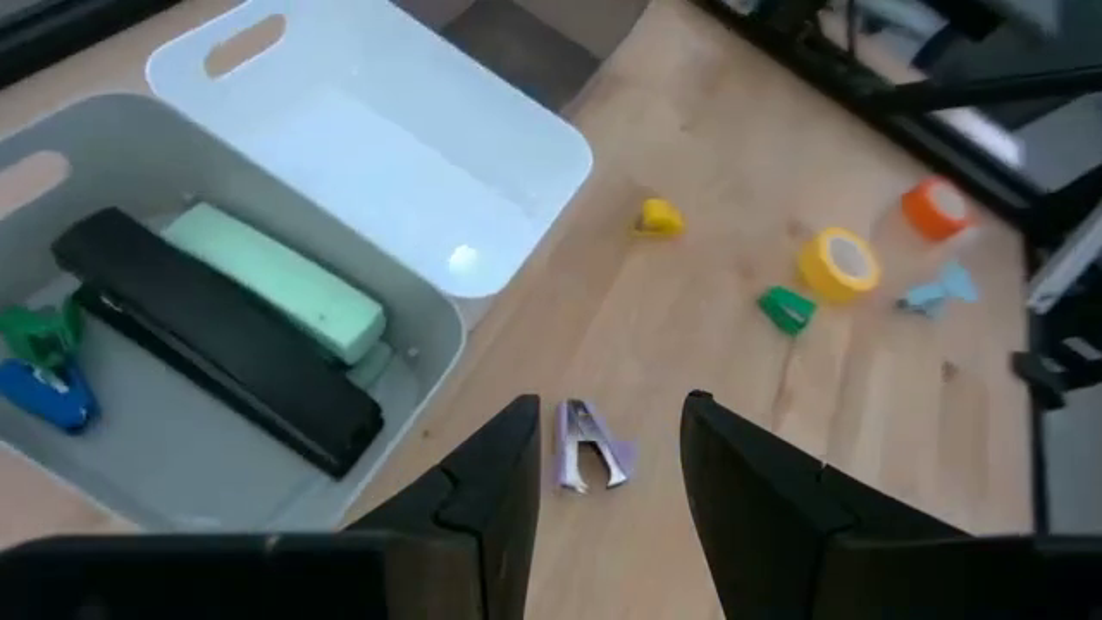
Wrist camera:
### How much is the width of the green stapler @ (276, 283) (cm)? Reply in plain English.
Edge to edge, the green stapler @ (276, 283) spans 2.7 centimeters.

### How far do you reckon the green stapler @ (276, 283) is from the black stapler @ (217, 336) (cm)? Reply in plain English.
The green stapler @ (276, 283) and the black stapler @ (217, 336) sit about 3.4 centimeters from each other.

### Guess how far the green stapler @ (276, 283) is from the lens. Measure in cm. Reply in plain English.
Seen from the camera, the green stapler @ (276, 283) lies at a depth of 25.3 centimeters.

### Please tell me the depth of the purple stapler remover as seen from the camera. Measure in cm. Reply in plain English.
From where the picture was taken, the purple stapler remover is about 31.1 centimeters away.

